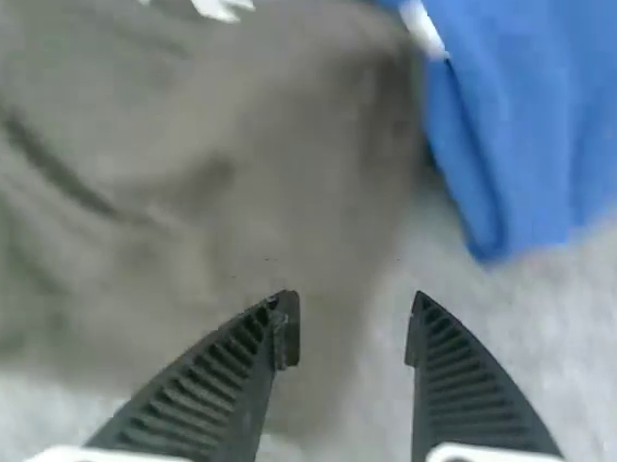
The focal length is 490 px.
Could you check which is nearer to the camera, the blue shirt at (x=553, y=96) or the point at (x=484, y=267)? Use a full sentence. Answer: Measured from the camera, the closer of the blue shirt at (x=553, y=96) and the point at (x=484, y=267) is the blue shirt at (x=553, y=96).
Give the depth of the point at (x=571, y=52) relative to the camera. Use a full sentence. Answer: The point at (x=571, y=52) lies at roughly 16.7 centimetres from the camera.
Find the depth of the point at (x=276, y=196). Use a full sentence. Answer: The depth of the point at (x=276, y=196) is 19.3 centimetres.
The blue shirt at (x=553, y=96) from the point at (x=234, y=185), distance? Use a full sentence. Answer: The distance separating the blue shirt at (x=553, y=96) and the point at (x=234, y=185) is roughly 12.0 centimetres.
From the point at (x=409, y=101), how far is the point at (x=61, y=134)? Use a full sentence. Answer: As the crow flies, the point at (x=409, y=101) to the point at (x=61, y=134) is 12.8 centimetres.
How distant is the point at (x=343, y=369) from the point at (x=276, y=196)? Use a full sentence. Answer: The distance of the point at (x=276, y=196) from the point at (x=343, y=369) is about 7.9 centimetres.
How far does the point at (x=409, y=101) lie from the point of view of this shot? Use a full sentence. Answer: The range from the camera to the point at (x=409, y=101) is 18.4 centimetres.
